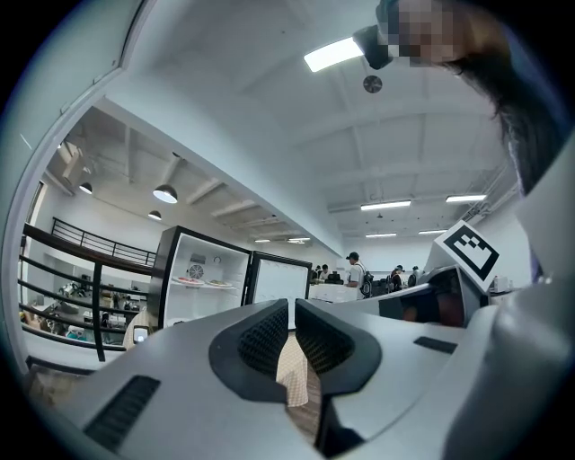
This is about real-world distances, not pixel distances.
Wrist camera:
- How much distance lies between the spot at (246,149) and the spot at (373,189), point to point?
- 3.48 m.
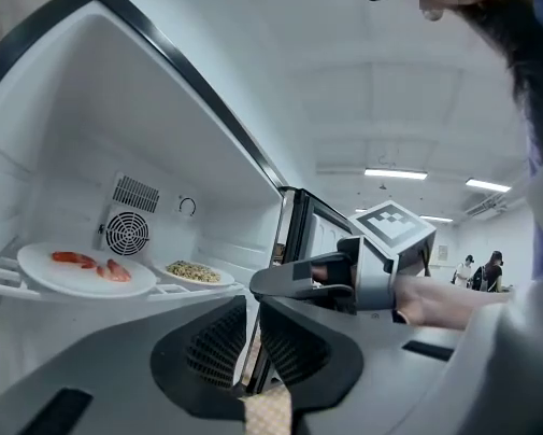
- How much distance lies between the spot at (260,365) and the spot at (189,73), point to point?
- 0.46 m.
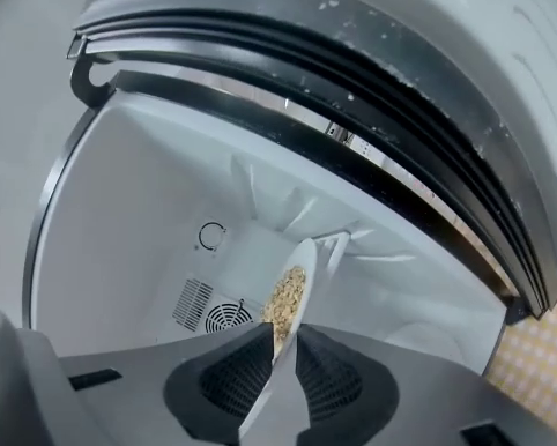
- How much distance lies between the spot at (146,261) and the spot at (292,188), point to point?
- 0.21 m.
